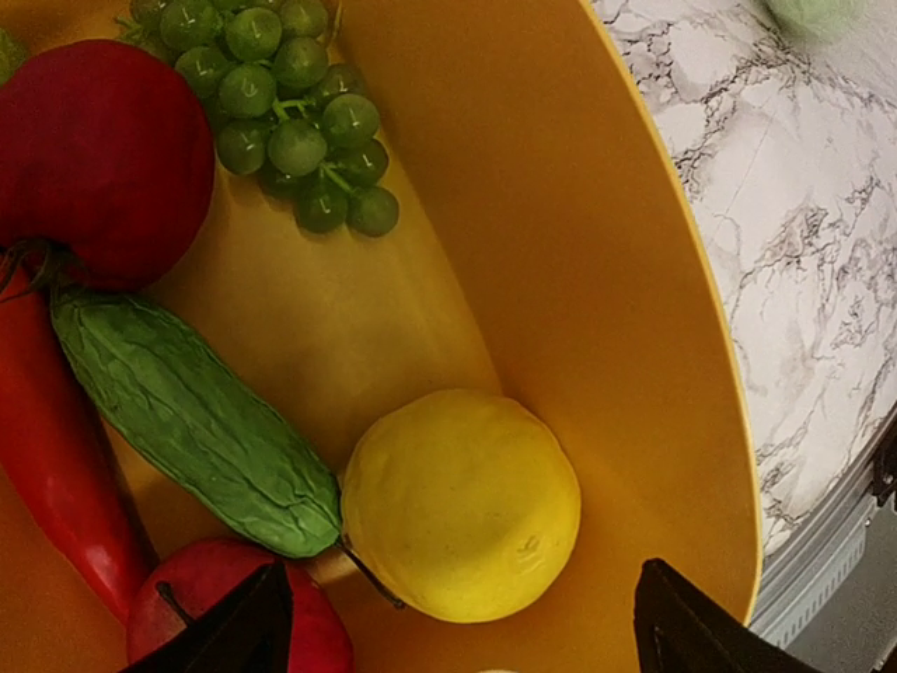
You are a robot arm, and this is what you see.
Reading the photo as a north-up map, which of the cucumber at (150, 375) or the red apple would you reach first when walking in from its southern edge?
the red apple
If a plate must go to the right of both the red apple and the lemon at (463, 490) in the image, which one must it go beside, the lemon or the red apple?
the lemon
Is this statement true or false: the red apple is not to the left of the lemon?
false
